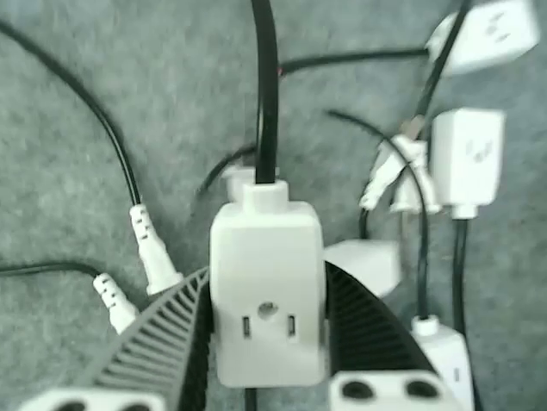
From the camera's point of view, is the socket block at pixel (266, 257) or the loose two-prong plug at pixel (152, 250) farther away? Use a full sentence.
Comparing the loose two-prong plug at pixel (152, 250) with the socket block at pixel (266, 257), the object at greater depth is the loose two-prong plug.

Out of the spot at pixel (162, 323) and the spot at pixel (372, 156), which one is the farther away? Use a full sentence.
Ranking the spot at pixel (162, 323) and the spot at pixel (372, 156) by depth, the farther comes out as the spot at pixel (372, 156).

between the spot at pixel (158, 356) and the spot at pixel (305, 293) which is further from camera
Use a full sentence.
Depth comparison of the spot at pixel (158, 356) and the spot at pixel (305, 293): the farther is the spot at pixel (305, 293).

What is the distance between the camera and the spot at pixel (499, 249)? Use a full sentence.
The spot at pixel (499, 249) lies at roughly 8.5 in from the camera.

